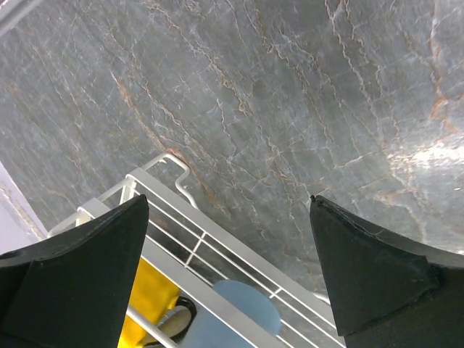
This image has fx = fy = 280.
is the gripper right of the rack at (x=187, y=246)
(Y/N)
Y.
is the gripper right of the dusty-blue cup at (x=208, y=333)
(Y/N)
Y.
How far forward, along the gripper's axis, is the rack at (x=187, y=246) from the tips of the jaws?
0.075 m.
